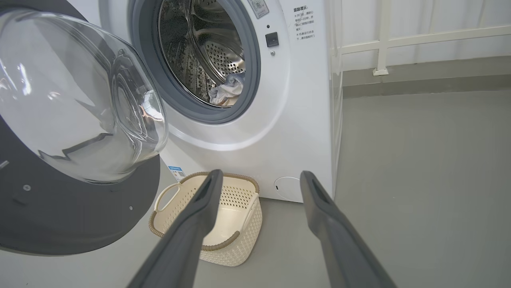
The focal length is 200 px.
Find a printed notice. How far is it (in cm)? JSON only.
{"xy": [304, 13], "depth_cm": 28.7}
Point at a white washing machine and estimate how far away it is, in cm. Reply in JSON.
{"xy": [265, 138], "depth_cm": 46.0}
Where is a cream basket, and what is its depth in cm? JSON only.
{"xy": [229, 241], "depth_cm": 38.1}
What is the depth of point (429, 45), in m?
0.899
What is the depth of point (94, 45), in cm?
28.2
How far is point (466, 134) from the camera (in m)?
0.634
